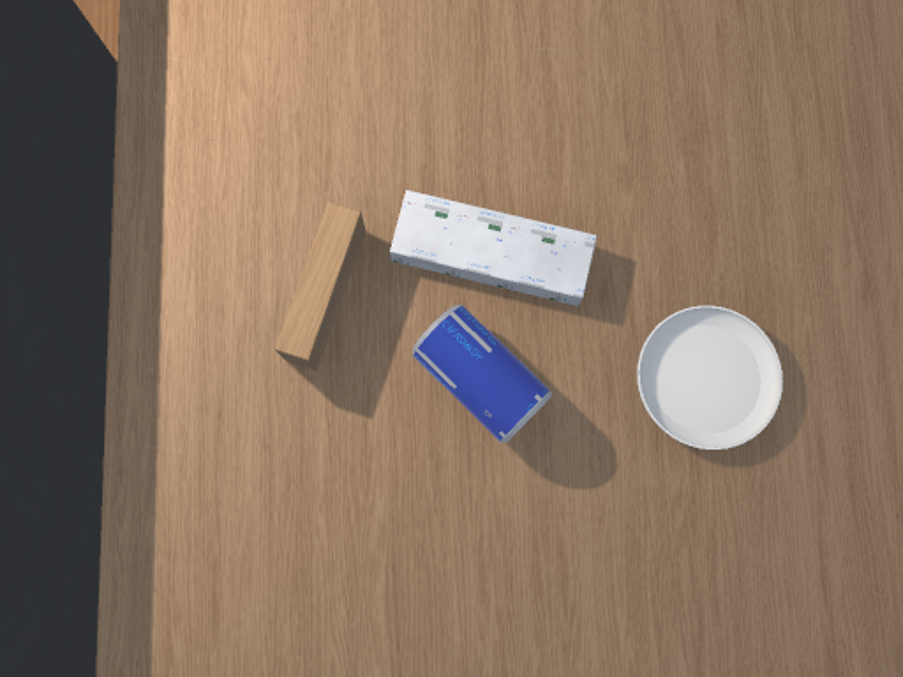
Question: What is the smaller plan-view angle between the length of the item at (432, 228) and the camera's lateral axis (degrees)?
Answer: 14°

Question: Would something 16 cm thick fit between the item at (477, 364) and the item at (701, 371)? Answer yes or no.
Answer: No

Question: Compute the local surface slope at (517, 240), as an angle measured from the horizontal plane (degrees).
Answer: 0°

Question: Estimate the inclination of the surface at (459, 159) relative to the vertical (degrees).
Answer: 90°

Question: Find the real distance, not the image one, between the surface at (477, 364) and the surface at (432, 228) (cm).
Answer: 14 cm

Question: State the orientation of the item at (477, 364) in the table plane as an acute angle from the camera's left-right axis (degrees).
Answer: 45°

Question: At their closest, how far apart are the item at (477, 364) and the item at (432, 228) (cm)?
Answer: 3 cm

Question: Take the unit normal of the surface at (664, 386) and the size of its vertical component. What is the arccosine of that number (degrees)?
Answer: 0°

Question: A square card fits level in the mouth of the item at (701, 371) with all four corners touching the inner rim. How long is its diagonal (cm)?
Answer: 13 cm

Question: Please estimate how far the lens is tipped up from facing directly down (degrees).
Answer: 11°

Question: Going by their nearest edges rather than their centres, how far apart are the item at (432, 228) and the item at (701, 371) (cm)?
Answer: 7 cm

